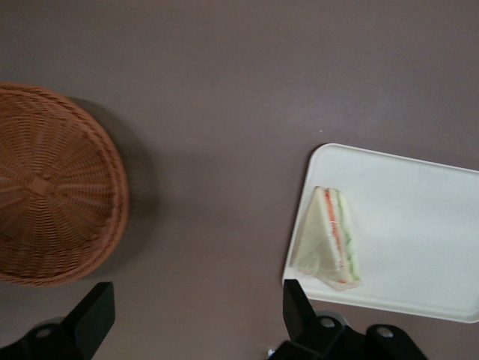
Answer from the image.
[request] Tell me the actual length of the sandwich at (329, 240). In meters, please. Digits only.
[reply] 0.160
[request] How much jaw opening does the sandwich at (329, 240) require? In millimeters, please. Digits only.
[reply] 95
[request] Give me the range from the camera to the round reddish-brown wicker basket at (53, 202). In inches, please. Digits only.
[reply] 17.7
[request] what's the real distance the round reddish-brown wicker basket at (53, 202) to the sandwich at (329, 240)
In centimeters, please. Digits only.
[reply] 44.1
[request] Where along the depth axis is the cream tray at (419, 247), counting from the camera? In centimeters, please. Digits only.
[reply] 49.0
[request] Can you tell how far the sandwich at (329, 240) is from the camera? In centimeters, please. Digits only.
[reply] 47.1
